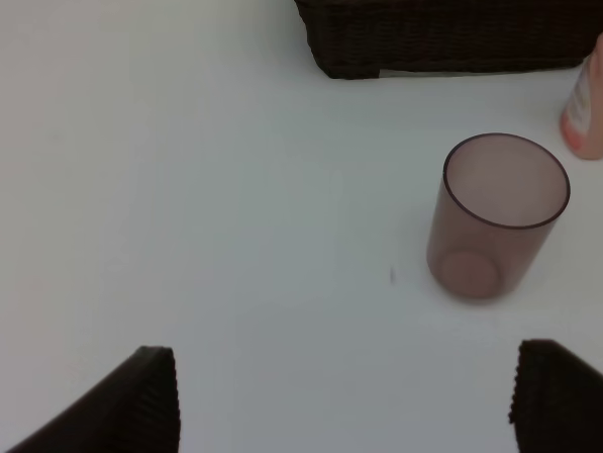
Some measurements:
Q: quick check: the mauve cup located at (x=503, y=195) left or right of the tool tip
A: Right for the mauve cup located at (x=503, y=195).
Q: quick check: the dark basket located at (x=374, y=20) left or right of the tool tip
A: Right for the dark basket located at (x=374, y=20).
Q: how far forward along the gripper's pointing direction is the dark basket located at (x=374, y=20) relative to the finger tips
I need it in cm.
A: 38.7 cm along the approach axis.
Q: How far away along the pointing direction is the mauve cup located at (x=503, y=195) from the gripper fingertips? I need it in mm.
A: Around 248 mm to go.
